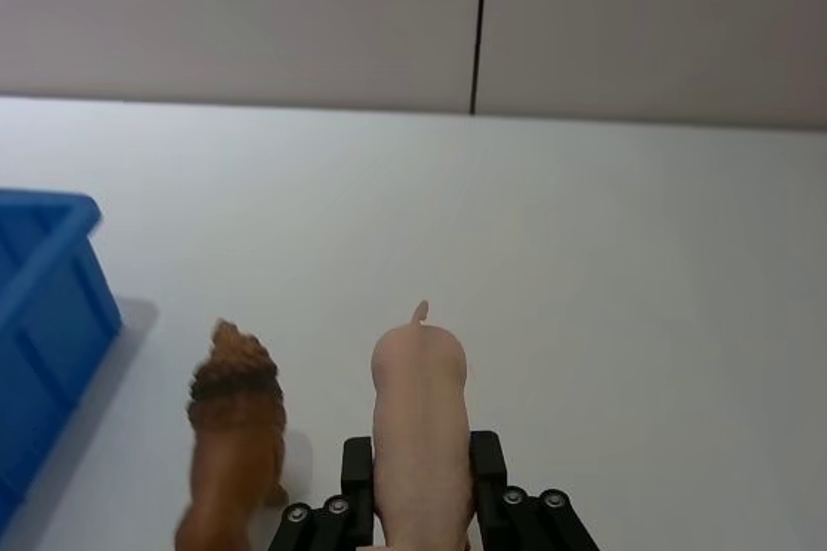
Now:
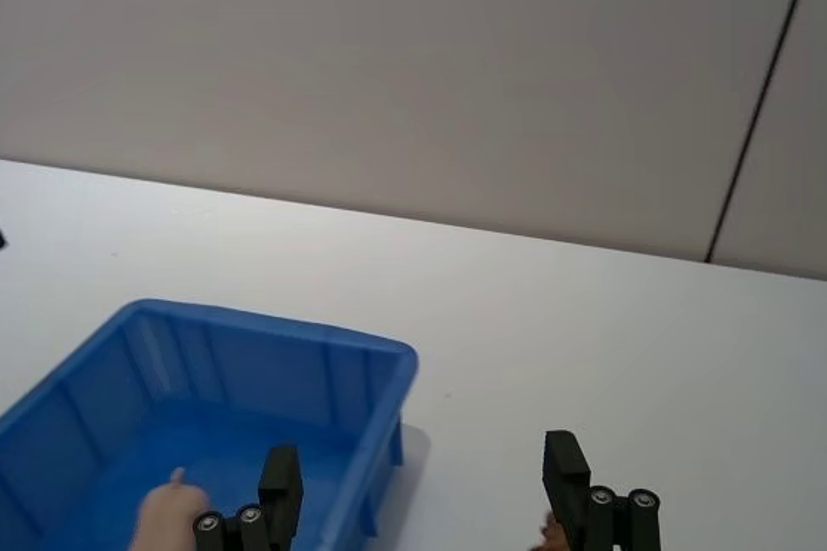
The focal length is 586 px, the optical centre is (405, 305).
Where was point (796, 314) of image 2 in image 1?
[543, 150]
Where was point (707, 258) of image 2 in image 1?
[469, 112]
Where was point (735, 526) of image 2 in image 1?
[462, 339]
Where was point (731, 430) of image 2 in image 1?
[470, 257]
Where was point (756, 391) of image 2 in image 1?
[498, 221]
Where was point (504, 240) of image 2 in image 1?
[263, 113]
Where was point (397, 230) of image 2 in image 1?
[146, 114]
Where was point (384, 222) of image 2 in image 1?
[131, 109]
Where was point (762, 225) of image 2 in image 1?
[511, 70]
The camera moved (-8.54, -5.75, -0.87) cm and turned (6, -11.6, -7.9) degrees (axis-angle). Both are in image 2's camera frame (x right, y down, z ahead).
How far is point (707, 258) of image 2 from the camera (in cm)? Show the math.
Match in image 1: (469, 112)
Lens distortion: small
Without the rotation = (469, 112) rotated by (-6, 11.6, 7.9) degrees = (612, 190)
Parallax in x = 612 - 707 = -95 px
Pixels from centre = 612 - 405 = 207 px
Depth = (focal length * move right - pixels from centre * move ahead) / parallax = (586 * (-8.54) - 207 * (-0.87)) / (-95) = (-5004.44 - (-180.09)) / (-95) = -4824.35 / (-95) = 50.8 cm
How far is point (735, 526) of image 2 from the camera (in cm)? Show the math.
Match in image 1: (462, 339)
Lens distortion: small
Without the rotation = (462, 339) rotated by (-6, 11.6, 7.9) degrees = (577, 420)
Parallax in x = 577 - 735 = -158 px
Pixels from centre = 577 - 405 = 172 px
Depth = (focal length * move right - pixels from centre * move ahead) / parallax = (586 * (-8.54) - 172 * (-0.87)) / (-158) = (-5004.44 - (-149.64)) / (-158) = -4854.8 / (-158) = 30.7 cm
